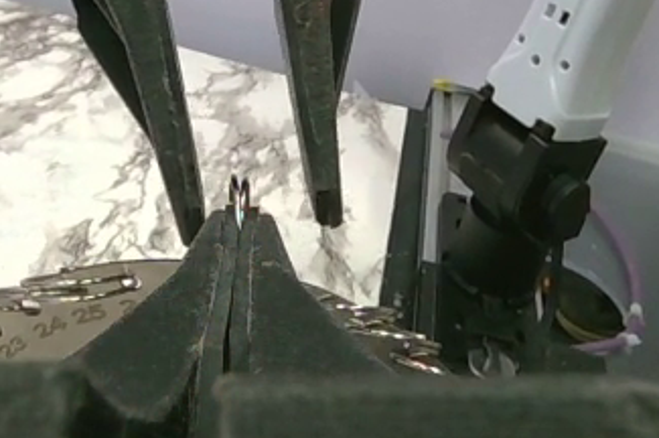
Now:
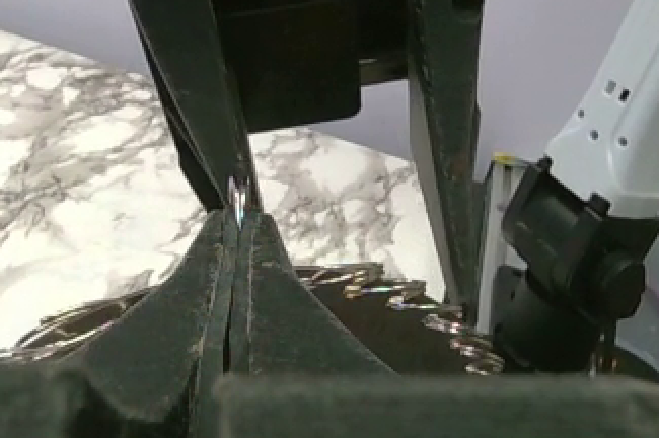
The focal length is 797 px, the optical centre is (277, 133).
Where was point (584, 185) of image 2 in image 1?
[528, 111]
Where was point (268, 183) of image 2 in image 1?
[206, 122]
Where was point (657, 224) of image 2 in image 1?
[600, 144]
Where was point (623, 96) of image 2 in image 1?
[563, 18]
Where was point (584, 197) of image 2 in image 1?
[529, 124]
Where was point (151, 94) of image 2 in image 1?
[78, 36]
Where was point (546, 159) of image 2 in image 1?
[488, 86]
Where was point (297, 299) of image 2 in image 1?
on the gripper
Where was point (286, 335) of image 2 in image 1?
on the gripper
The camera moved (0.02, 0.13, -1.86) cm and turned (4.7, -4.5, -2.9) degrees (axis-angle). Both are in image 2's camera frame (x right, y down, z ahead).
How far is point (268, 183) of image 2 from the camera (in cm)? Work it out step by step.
In image 1: (206, 122)
Lens distortion: small
Without the rotation = (206, 122) rotated by (-4.7, 4.5, 2.9) degrees = (268, 185)
Disparity in y = 185 - 183 = 2 px, too small to triangulate
Estimated depth: about 71.1 cm
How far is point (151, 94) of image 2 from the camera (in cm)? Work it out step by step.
In image 1: (78, 36)
Lens distortion: small
Without the rotation = (78, 36) rotated by (-4.7, 4.5, 2.9) degrees = (148, 95)
Disparity in x = 148 - 151 = -3 px, too small to triangulate
Estimated depth: about 82.1 cm
